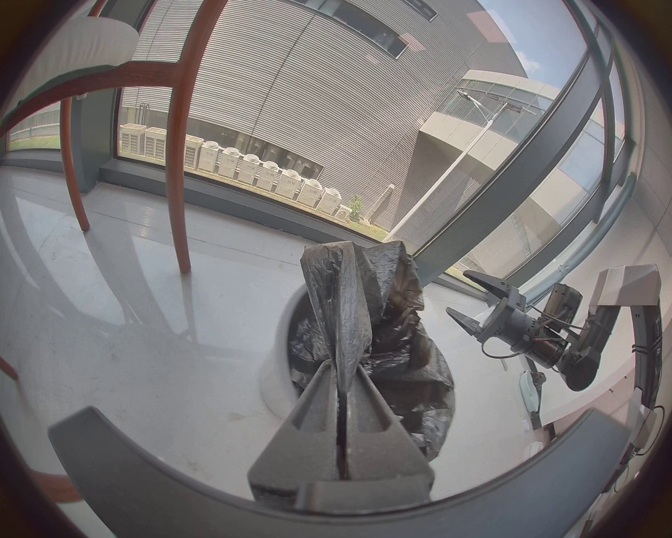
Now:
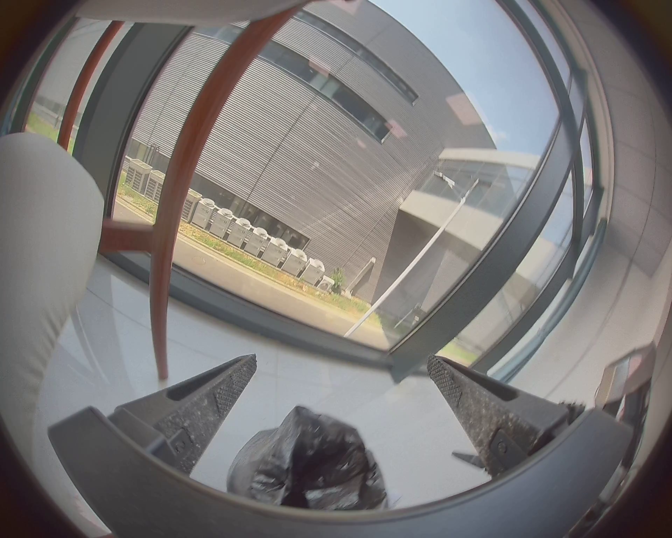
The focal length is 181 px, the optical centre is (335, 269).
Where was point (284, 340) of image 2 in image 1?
[309, 239]
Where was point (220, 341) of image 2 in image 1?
[244, 238]
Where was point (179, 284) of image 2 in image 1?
[193, 187]
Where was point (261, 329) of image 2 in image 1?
[285, 226]
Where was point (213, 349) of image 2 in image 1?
[238, 245]
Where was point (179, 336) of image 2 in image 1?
[202, 236]
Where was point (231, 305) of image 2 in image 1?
[252, 204]
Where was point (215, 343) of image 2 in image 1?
[239, 240]
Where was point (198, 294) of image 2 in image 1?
[218, 195]
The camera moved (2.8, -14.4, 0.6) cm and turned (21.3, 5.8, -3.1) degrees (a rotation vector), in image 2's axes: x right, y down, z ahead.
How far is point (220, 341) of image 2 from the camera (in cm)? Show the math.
Same point in image 1: (244, 238)
Lens distortion: too large to triangulate
Estimated depth ≈ 48.0 cm
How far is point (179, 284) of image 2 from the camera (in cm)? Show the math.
Same point in image 1: (193, 187)
Lens distortion: too large to triangulate
Estimated depth ≈ 45.5 cm
